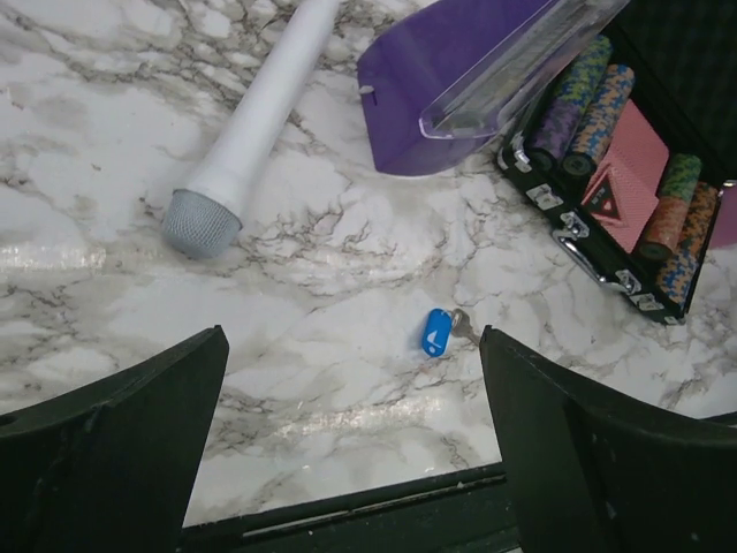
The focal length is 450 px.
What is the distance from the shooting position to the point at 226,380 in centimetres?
31.8

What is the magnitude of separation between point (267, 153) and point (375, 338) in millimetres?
166

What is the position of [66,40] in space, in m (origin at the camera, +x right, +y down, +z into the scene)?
(-0.199, -0.157, 0.291)

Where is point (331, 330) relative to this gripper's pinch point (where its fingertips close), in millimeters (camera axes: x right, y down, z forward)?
(-25, 19, 207)

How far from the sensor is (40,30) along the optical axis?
28.6cm

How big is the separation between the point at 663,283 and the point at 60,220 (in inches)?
22.30

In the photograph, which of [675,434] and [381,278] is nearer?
[675,434]

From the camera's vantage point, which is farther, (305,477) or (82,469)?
(305,477)

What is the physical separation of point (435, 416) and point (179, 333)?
0.730ft

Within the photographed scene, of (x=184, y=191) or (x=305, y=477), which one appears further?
(x=305, y=477)

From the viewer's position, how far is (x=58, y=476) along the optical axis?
7.1cm

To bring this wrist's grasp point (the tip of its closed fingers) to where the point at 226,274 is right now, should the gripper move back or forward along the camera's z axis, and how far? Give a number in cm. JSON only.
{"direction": "forward", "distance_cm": 17.5}

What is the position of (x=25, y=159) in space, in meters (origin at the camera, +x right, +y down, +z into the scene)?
(-0.214, -0.076, 0.276)

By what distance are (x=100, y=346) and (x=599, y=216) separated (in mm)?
470

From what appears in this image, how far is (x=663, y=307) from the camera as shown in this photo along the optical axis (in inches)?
19.19

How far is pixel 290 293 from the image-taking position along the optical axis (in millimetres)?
344

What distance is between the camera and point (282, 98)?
0.321 metres

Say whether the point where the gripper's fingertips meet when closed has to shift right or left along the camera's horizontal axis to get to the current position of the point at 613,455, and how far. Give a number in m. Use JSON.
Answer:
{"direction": "right", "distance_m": 0.043}

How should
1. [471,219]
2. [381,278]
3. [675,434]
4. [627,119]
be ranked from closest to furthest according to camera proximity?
[675,434] → [381,278] → [471,219] → [627,119]

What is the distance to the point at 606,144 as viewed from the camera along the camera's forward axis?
1.497 ft

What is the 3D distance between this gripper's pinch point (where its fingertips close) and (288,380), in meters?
0.205

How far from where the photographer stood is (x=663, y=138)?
53.8cm

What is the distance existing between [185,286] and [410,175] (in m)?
0.209

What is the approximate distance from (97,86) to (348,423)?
29.8 cm

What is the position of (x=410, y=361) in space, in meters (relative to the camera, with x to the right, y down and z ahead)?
(0.033, 0.068, 0.387)

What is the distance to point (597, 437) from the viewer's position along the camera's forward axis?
0.074 m

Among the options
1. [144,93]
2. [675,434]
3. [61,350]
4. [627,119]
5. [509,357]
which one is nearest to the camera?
[675,434]
